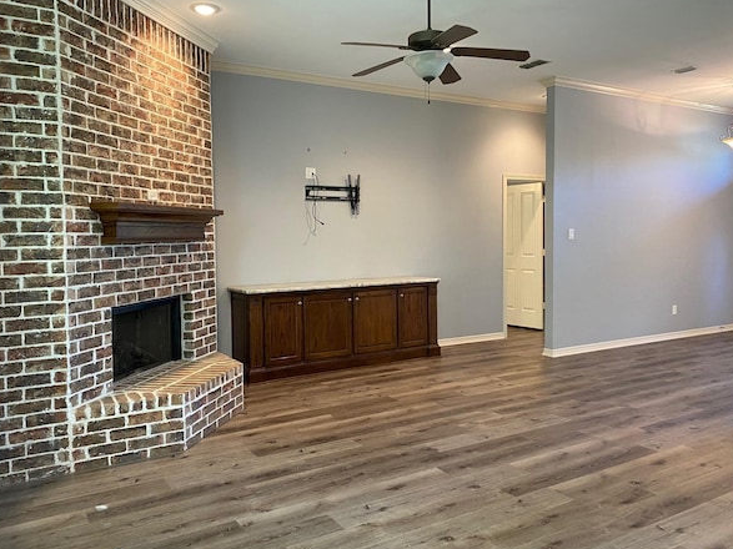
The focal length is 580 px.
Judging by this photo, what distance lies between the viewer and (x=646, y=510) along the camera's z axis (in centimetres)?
270

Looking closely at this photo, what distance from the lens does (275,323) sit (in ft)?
17.1

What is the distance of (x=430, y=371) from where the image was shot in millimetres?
5508

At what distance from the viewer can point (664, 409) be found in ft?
13.9

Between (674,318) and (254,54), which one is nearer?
(254,54)

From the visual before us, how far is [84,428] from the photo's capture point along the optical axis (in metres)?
3.24

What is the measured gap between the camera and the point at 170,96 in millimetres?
4178

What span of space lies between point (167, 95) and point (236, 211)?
146 centimetres

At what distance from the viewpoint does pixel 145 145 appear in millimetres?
3895

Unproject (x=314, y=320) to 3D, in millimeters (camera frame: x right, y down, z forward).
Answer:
(-488, 424, 5432)

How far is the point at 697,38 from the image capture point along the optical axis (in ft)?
15.0

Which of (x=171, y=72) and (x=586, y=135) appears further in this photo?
(x=586, y=135)

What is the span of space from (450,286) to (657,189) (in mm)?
2709

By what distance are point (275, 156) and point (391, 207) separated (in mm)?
1399

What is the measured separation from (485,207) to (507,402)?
10.0ft

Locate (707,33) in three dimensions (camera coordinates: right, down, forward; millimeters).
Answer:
(2641, -1872, 4464)

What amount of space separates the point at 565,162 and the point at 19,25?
4903 mm

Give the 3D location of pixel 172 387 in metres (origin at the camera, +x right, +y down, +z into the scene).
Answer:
(-1.21, 0.71, 3.67)

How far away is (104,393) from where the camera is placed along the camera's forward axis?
3463 millimetres

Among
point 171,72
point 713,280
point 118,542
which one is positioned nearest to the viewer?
point 118,542

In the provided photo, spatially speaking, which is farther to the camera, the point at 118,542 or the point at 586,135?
the point at 586,135

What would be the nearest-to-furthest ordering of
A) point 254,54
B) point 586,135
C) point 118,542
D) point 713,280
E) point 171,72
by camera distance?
point 118,542
point 171,72
point 254,54
point 586,135
point 713,280

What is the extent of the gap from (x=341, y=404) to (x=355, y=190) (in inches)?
96.3
